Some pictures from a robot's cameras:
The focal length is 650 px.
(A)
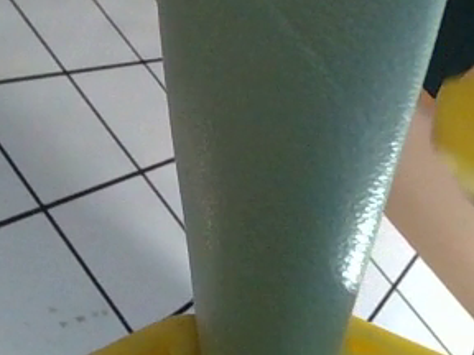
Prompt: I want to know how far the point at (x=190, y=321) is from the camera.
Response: 8.9 cm

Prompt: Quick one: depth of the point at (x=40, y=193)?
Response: 41.2 cm

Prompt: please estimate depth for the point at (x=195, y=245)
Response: 7.1 cm

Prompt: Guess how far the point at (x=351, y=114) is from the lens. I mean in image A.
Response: 6.1 cm

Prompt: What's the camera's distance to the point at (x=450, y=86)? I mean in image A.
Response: 14.4 cm

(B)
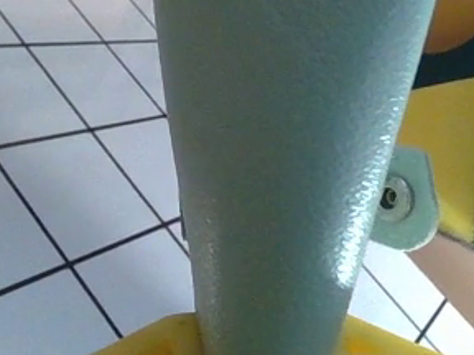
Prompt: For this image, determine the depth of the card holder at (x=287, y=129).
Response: 6.1 cm

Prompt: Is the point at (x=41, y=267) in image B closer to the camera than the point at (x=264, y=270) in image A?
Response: no

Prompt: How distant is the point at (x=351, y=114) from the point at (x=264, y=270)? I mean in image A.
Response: 1.8 cm

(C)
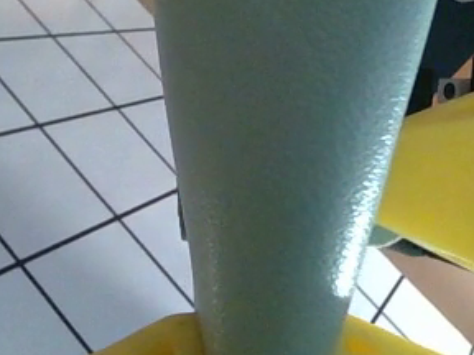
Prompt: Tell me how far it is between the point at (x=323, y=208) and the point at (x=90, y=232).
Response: 42.8 cm

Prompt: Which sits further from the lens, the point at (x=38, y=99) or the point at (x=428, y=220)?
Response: the point at (x=38, y=99)

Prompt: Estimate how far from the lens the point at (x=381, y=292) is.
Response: 66.6 cm

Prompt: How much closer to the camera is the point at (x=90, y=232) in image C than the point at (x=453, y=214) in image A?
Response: 26.3 cm

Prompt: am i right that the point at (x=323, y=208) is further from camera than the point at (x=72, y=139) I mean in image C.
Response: no

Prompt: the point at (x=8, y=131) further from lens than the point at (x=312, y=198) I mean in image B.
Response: yes

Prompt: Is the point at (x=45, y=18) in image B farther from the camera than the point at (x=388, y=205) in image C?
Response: yes

